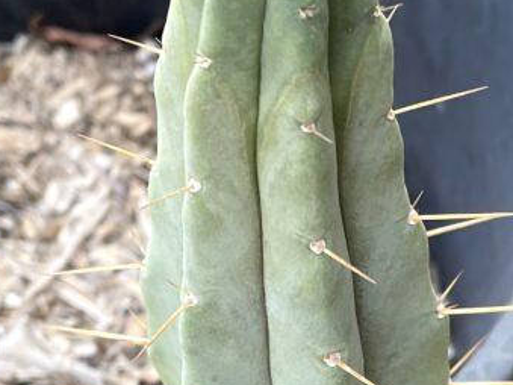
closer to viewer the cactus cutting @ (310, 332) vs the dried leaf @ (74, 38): The cactus cutting.
